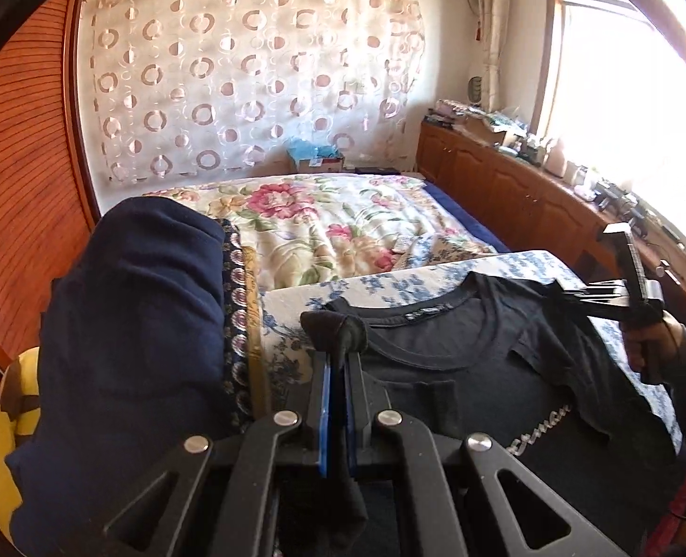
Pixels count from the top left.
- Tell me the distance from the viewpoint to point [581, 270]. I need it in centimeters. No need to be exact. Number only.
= 114
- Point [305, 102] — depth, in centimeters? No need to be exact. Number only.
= 167
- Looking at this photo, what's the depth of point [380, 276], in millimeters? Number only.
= 354
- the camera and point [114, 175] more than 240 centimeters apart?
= Nope.
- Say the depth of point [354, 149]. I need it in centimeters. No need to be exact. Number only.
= 198
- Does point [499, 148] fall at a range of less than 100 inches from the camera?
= Yep.
